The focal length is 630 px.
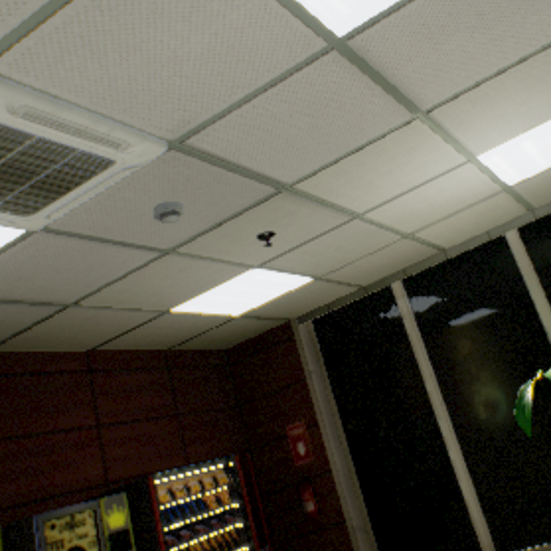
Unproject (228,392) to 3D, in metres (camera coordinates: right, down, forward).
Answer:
(-0.48, 1.29, 7.73)

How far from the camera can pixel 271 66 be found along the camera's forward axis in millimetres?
2770

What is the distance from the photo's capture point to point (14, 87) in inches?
99.9

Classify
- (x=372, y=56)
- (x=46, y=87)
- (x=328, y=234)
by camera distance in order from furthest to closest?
(x=328, y=234) > (x=372, y=56) > (x=46, y=87)

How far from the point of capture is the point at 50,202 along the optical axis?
3362mm

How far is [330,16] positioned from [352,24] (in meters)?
0.13

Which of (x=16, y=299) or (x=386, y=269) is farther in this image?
(x=386, y=269)

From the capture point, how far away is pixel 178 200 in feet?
12.5

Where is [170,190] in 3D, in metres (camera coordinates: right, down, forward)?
(-0.57, -0.51, 3.68)

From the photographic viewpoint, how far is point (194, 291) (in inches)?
217

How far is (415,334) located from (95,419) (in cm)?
318

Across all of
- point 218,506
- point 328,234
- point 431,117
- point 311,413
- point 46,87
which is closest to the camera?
point 46,87

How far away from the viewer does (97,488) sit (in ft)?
19.4

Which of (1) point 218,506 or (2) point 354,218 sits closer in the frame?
(2) point 354,218

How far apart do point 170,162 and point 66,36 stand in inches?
43.2

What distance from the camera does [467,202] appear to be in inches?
205

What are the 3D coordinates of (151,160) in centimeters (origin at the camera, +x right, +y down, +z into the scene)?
(-60, -59, 324)

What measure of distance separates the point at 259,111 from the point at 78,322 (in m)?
3.02

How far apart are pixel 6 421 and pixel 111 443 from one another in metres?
1.01

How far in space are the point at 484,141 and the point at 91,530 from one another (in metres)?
3.80

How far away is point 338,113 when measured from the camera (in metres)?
3.30

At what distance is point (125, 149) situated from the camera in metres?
3.06

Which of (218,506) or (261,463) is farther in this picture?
(261,463)
